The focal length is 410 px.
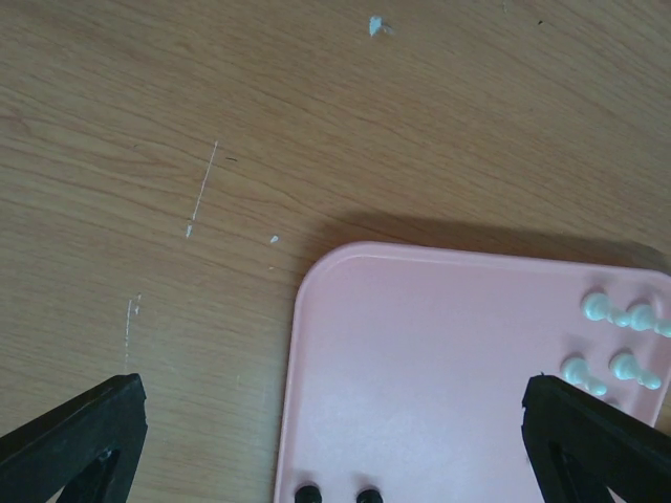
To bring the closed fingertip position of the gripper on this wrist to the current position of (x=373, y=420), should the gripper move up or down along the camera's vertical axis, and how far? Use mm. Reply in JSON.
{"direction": "down", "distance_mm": 59}

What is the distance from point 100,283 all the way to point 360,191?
0.13 m

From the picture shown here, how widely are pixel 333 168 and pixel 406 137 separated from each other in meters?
0.04

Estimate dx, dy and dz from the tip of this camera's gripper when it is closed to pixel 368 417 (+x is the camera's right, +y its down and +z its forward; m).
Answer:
(0.020, 0.057, 0.133)

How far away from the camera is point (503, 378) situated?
0.23 m

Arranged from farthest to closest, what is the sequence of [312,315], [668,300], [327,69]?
[668,300] → [312,315] → [327,69]

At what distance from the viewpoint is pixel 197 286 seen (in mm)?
200

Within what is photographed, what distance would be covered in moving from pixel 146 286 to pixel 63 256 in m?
0.04

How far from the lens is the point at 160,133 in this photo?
18.2cm

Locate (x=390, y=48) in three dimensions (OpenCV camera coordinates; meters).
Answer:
(0.027, -0.093, 0.186)

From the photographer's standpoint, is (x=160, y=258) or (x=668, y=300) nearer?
(x=160, y=258)

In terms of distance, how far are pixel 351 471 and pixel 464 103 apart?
20.9 centimetres

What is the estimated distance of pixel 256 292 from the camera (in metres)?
0.20

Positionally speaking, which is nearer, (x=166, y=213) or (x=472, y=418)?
(x=166, y=213)

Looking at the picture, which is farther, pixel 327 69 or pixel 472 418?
pixel 472 418

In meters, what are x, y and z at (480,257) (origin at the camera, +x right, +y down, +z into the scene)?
(0.075, 0.002, 0.206)

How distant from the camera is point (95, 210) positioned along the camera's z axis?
0.19 m

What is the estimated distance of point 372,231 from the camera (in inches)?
8.10

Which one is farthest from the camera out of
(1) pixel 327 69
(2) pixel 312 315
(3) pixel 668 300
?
(3) pixel 668 300

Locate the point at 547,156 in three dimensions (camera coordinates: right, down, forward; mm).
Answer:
(110, -50, 208)

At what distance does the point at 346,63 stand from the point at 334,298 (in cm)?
11.1

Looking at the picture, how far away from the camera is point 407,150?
0.650ft

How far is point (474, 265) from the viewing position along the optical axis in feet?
0.70

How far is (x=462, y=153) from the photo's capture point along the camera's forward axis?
0.20m

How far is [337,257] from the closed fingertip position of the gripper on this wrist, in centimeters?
10.6

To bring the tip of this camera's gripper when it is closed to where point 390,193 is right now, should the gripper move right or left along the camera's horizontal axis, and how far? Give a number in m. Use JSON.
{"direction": "right", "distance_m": 0.028}
